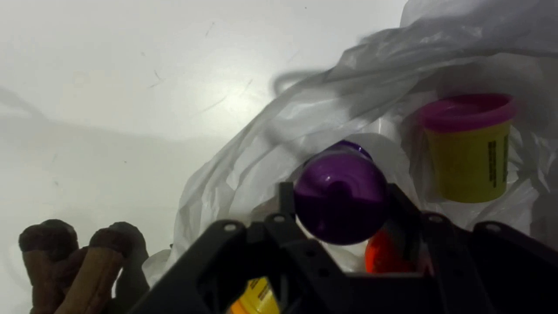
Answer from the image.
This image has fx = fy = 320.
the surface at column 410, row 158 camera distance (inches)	8.6
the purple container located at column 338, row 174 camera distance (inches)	6.1
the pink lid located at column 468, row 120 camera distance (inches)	6.7
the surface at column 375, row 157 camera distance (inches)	8.7
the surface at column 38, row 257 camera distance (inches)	9.8
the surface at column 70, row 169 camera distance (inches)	10.3
